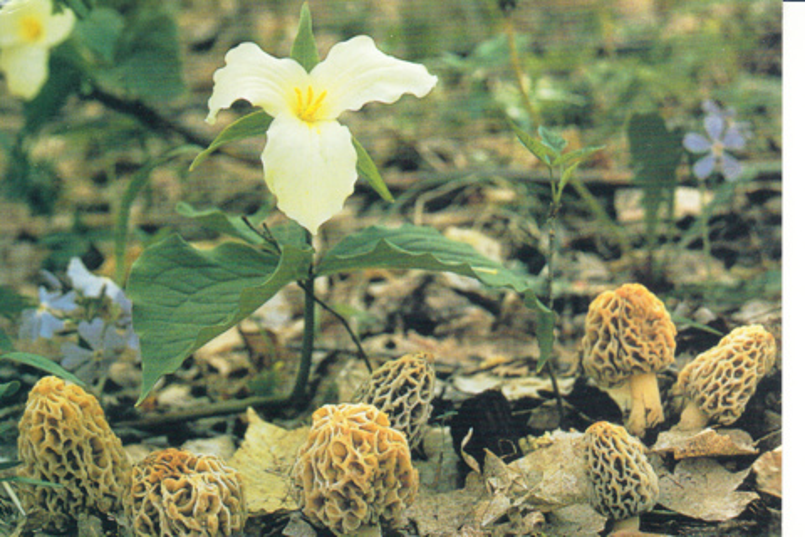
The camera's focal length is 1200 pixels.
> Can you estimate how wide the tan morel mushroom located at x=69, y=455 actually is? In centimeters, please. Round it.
Just about 4 cm.
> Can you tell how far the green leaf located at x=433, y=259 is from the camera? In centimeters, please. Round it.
Close to 47 cm.
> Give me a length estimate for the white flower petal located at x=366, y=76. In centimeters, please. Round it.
Best guess, 5 cm.
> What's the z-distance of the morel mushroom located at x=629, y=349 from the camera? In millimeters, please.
The depth is 475 mm.
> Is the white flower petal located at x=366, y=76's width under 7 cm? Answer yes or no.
yes
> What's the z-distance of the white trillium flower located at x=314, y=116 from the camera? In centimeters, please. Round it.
The white trillium flower located at x=314, y=116 sits about 46 cm away.
